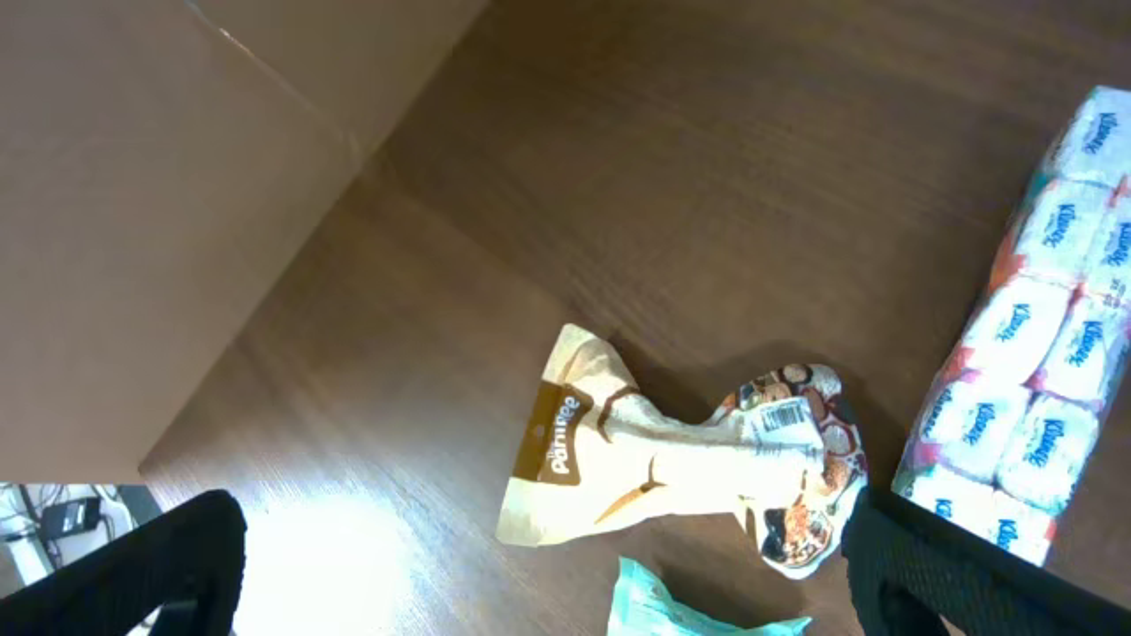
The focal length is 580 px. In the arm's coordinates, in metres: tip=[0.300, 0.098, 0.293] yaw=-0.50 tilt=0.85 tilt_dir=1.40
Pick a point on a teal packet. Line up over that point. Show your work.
Teal packet: at (645, 610)
Where the gripper would land: (726, 519)
Offset right in the image: about -0.046 m
Offset up in the image: about -0.051 m
Image right, in the arm's axes = (cos(yaw), sin(yaw)) = (cos(-0.50), sin(-0.50)) = (0.878, -0.479)
Image up, in the arm's axes = (-sin(yaw), cos(yaw)) = (0.479, 0.878)
Move = offset right * image right + offset up * image up = -0.046 * (0.878, -0.479) + (-0.051) * (0.479, 0.878) = (-0.065, -0.023) m
Target = tip + move = (0.300, 0.098) + (-0.065, -0.023) = (0.235, 0.075) m
Distance to move = sqrt((-0.065)^2 + (-0.023)^2) = 0.069 m
Lined up before the move (within 0.02 m)? 0.069 >= 0.02, so no
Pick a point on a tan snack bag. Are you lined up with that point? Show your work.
Tan snack bag: at (619, 467)
Where the gripper would land: (726, 519)
Offset right in the image: about -0.059 m
Offset up in the image: about 0.031 m
Image right, in the arm's axes = (cos(yaw), sin(yaw)) = (cos(-0.50), sin(-0.50)) = (0.878, -0.479)
Image up, in the arm's axes = (-sin(yaw), cos(yaw)) = (0.479, 0.878)
Move = offset right * image right + offset up * image up = -0.059 * (0.878, -0.479) + 0.031 * (0.479, 0.878) = (-0.037, 0.055) m
Target = tip + move = (0.300, 0.098) + (-0.037, 0.055) = (0.263, 0.153) m
Distance to move = sqrt((-0.037)^2 + 0.055^2) = 0.066 m
Lined up (within 0.02 m)? 0.066 >= 0.02, so no
